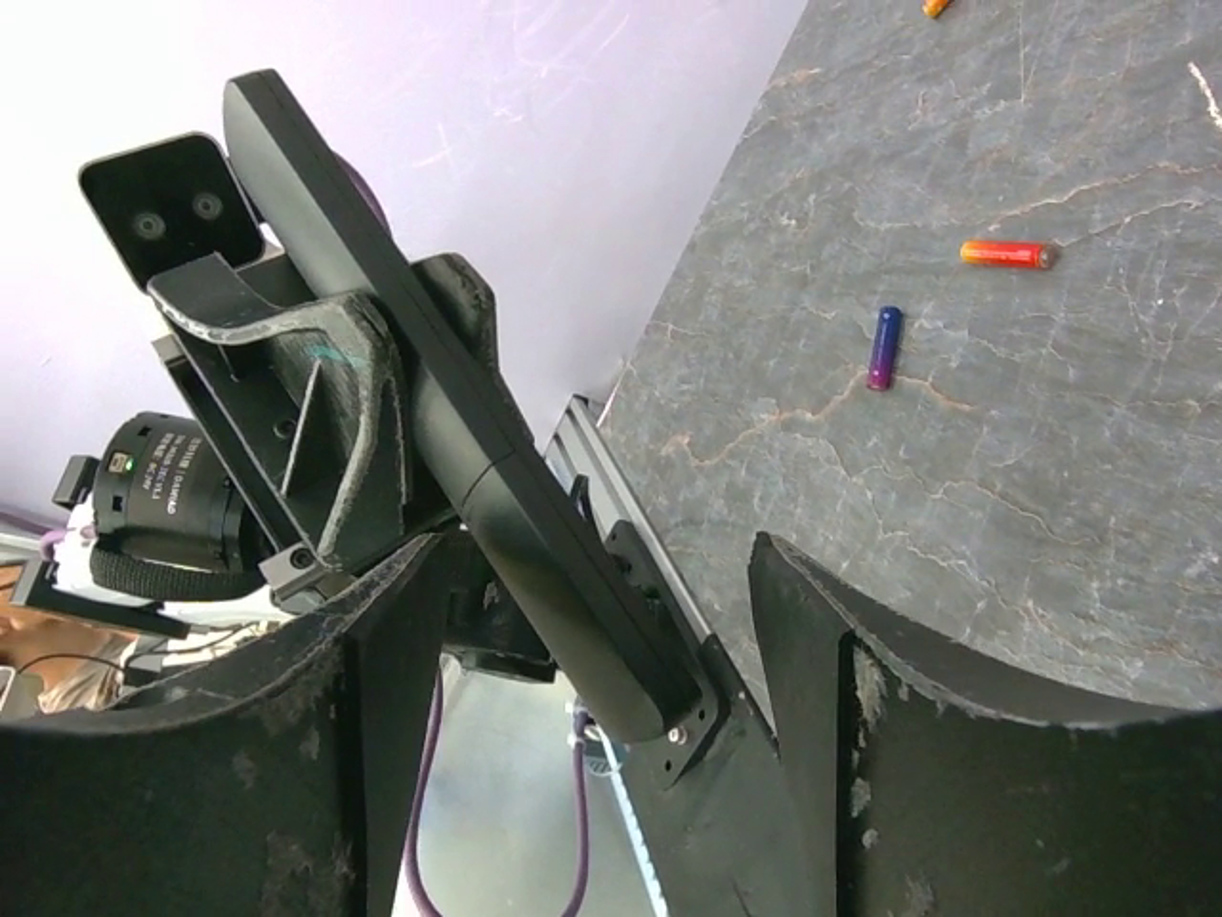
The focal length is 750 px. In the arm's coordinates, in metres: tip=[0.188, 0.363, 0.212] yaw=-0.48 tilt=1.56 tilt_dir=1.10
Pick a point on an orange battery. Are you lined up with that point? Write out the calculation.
Orange battery: at (1037, 256)
Where the gripper would land if it went straight down: (596, 551)
Gap right in the image ≈ 0.044 m
Gap up in the image ≈ 0.179 m
Image right, in the arm's axes = (cos(yaw), sin(yaw)) = (cos(-0.48), sin(-0.48)) = (0.887, -0.462)
Image up, in the arm's axes = (-sin(yaw), cos(yaw)) = (0.462, 0.887)
Move = gap right × image right + gap up × image up = 0.044 × (0.887, -0.462) + 0.179 × (0.462, 0.887) = (0.122, 0.138) m
New position = tip + move = (0.188, 0.363) + (0.122, 0.138) = (0.310, 0.501) m
Length of the move = √(0.122² + 0.138²) = 0.184 m
Lined up (within 0.02 m)? 0.184 ≥ 0.02, so no
